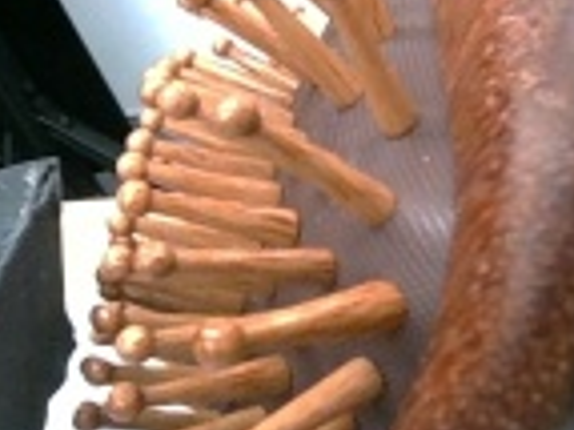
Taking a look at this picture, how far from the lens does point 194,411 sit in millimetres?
69

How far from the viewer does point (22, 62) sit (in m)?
1.465

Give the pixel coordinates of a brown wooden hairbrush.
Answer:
[495,186]

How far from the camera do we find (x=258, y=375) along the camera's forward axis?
0.066m

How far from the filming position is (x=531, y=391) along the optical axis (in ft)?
0.143

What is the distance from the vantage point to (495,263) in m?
0.043

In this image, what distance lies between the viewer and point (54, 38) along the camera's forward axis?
1.435m

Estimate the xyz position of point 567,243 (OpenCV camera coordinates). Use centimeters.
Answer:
(1.3, 0.1, 4.3)

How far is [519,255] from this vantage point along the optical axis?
4.3 cm

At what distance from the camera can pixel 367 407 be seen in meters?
0.059
